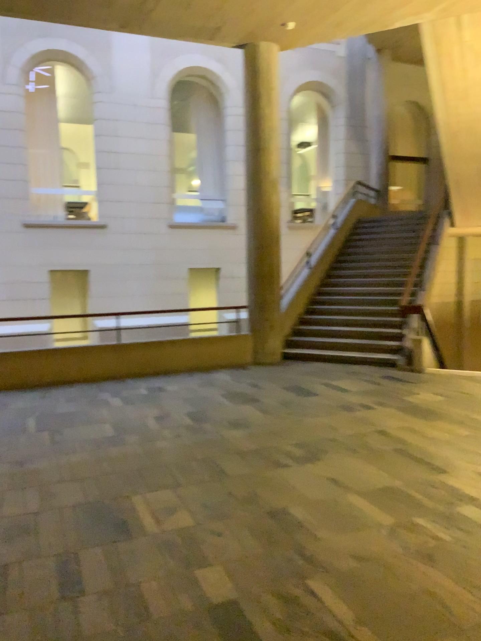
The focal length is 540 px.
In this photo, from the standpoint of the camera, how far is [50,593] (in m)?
2.55

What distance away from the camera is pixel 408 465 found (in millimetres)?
4070

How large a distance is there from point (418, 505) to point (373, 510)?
12.3 inches

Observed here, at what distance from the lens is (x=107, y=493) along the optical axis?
366cm

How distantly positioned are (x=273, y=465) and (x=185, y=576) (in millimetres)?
1550

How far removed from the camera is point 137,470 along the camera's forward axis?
160 inches

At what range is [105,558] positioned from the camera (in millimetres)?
2840

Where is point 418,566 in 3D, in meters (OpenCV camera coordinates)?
(0.91, 1.29, 2.74)

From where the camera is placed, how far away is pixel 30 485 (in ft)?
12.5

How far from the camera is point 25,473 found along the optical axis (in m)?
4.03

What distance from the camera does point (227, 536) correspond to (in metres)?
3.06

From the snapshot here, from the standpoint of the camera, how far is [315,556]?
111 inches

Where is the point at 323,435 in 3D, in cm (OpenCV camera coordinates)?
(74, 108, 475)

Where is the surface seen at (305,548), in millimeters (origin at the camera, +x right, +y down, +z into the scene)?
(359, 1274, 2908)
